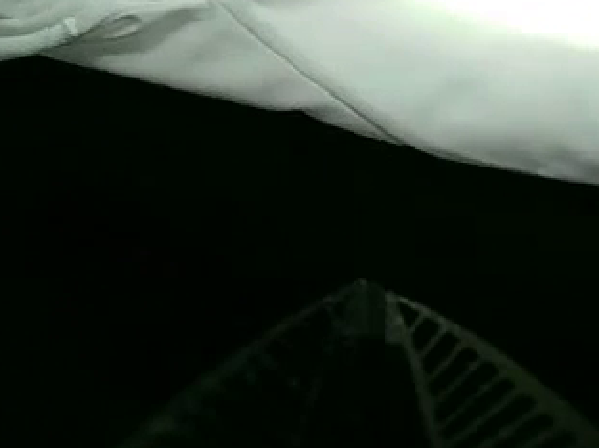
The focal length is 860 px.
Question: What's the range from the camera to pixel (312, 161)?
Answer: 28.0cm

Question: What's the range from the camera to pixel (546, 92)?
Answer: 26.3cm

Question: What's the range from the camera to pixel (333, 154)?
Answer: 28.0cm

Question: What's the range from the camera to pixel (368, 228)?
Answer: 28.0cm

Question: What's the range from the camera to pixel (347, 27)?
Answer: 27.4cm

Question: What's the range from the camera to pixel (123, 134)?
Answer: 28.5cm

